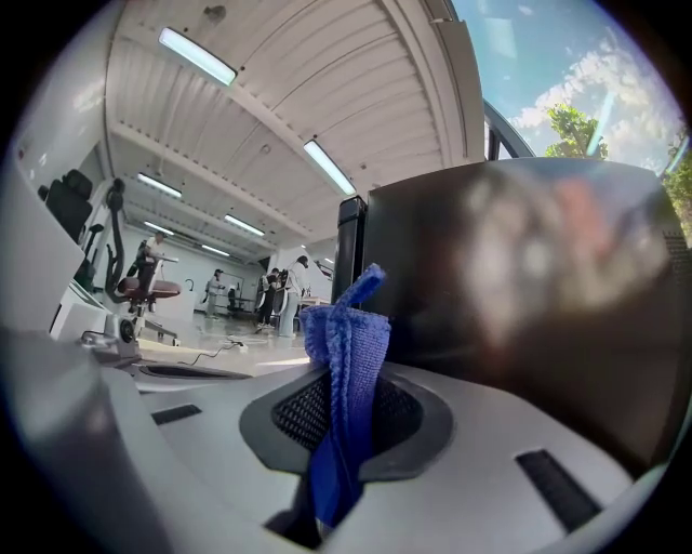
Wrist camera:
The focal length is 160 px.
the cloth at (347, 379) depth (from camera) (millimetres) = 75
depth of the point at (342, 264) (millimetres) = 140
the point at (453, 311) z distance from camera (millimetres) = 84
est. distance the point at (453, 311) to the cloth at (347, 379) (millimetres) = 69
